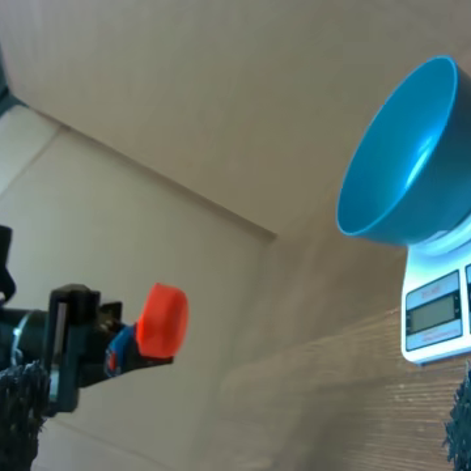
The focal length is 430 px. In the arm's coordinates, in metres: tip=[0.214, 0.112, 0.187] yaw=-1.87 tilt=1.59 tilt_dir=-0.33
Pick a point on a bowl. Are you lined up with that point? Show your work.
Bowl: pixel (420, 172)
Where the gripper would land if it went straight down: right of the picture
Gap right in the picture ≈ 0.050 m, ignoring height (the point only appears left of the landing spot because of the viewpoint)
Gap up in the picture ≈ 0.212 m
Picture right, in the arm's axes = (cos(yaw), sin(yaw)) = (cos(-1.87), sin(-1.87)) = (-0.295, -0.956)
Picture up, in the arm's axes = (-sin(yaw), cos(yaw)) = (0.956, -0.295)
Move = gap right · picture right + gap up · picture up = 0.050 · (-0.295, -0.956) + 0.212 · (0.956, -0.295) = (0.188, -0.110) m
New position = tip + move = (0.214, 0.112) + (0.188, -0.110) = (0.402, 0.002) m
Distance to move = √(0.188² + (-0.110)²) = 0.218 m
Lined up (within 0.02 m)? 0.218 ≥ 0.02, so no
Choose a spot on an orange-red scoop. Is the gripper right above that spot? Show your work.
Orange-red scoop: pixel (161, 325)
Where the gripper would land if it went straight down: right of the picture
Gap right in the picture ≈ -0.155 m
Gap up in the picture ≈ 0.220 m
Picture right, in the arm's axes = (cos(yaw), sin(yaw)) = (cos(-1.87), sin(-1.87)) = (-0.295, -0.956)
Picture up, in the arm's axes = (-sin(yaw), cos(yaw)) = (0.956, -0.295)
Move = gap right · picture right + gap up · picture up = -0.155 · (-0.295, -0.956) + 0.220 · (0.956, -0.295) = (0.256, 0.083) m
New position = tip + move = (0.214, 0.112) + (0.256, 0.083) = (0.470, 0.195) m
Distance to move = √(0.256² + 0.083²) = 0.269 m
Lined up (within 0.02 m)? 0.269 ≥ 0.02, so no
